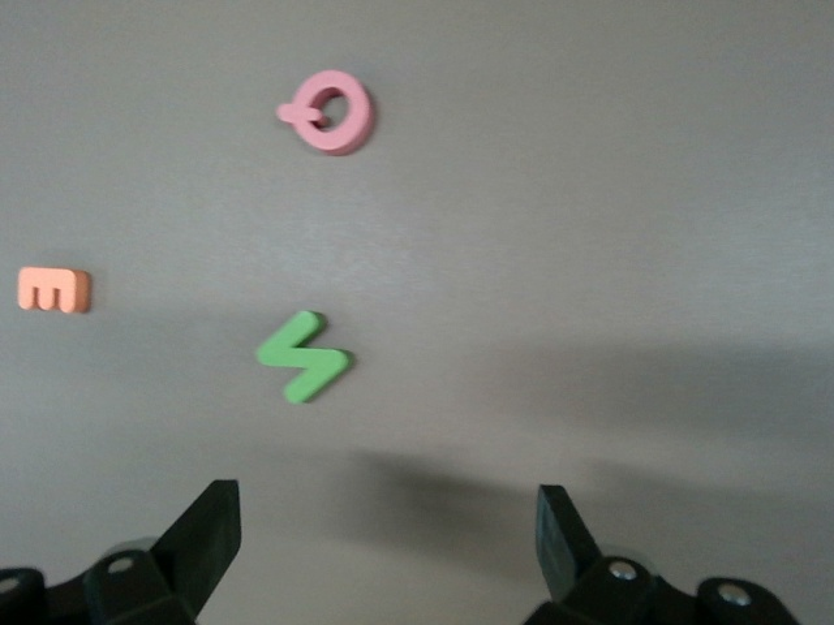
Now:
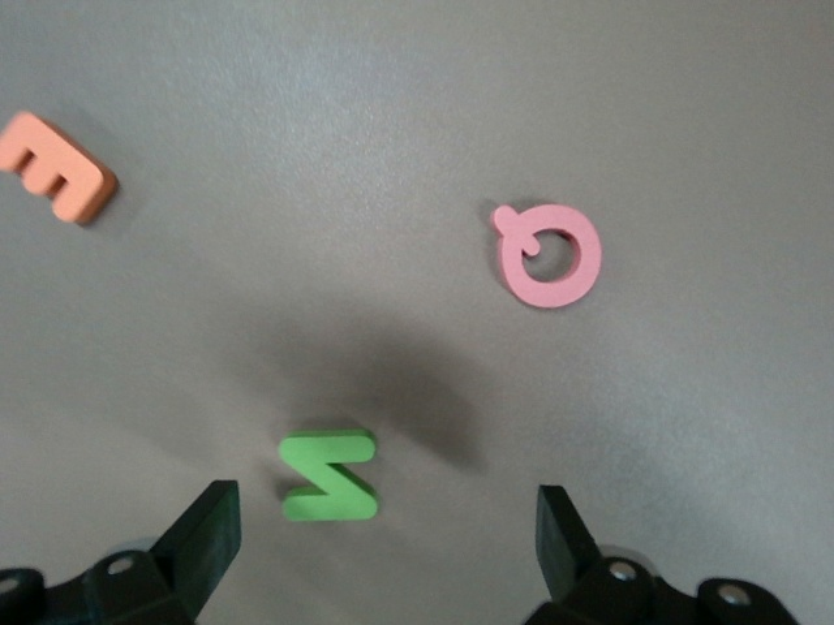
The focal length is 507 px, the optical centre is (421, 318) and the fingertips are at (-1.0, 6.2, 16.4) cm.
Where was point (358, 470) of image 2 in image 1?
[325, 342]
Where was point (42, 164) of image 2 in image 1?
[44, 289]
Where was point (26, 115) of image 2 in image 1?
[25, 268]
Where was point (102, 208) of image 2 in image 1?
[89, 297]
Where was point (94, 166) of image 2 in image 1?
[67, 270]
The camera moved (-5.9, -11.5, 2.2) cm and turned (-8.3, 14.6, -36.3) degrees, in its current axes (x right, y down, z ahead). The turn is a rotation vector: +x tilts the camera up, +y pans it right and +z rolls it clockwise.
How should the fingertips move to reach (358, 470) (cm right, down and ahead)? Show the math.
In image 1: (325, 342)
Lens distortion: small
With the camera's turn undone = (325, 342) rotated by (8.3, -14.6, 36.3) degrees = (217, 162)
Parallax in y = 162 - 470 = -308 px
Pixels from centre = 162 - 318 = -156 px
Depth = (focal length · move down - pixels from centre · move ahead) / parallax = (507 · (-11.5) - (-156) · 2.2) / (-308) = (-5830.5 - (-343.2)) / (-308) = -5487.3 / (-308) = 17.8 cm
Right of the camera = (x - centre x) · depth / focal length = (358 - 421) · 17.8 / 507 = -2.2 cm
Down from the camera = (y - centre y) · depth / focal length = (470 - 318) · 17.8 / 507 = 5.3 cm
From the fingertips = (right, down, depth) - fingertips = (-2.2, 5.3, 17.8) - (-1.0, 6.2, 16.4) = (-1.2, -0.9, 1.4) cm
Would closing now pinch that exact spot? maybe
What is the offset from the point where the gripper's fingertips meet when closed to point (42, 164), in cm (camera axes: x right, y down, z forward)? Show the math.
In image 1: (44, 289)
Lens distortion: small
With the camera's turn undone = (44, 289) rotated by (8.3, -14.6, 36.3) degrees = (-76, -141)
Parallax in y = -141 - 164 = -305 px
Pixels from centre = -141 - 318 = -459 px
Depth = (focal length · move down - pixels from centre · move ahead) / parallax = (507 · (-11.5) - (-459) · 2.2) / (-305) = (-5830.5 - (-1009.8)) / (-305) = -4820.7 / (-305) = 15.8 cm
Right of the camera ≈ -12.0 cm
Down from the camera ≈ -4.8 cm
From the fingertips = (right, down, depth) - fingertips = (-12.0, -4.8, 15.8) - (-1.0, 6.2, 16.4) = (-11.0, -11.0, -0.6) cm
Would closing now pinch that exact spot? no
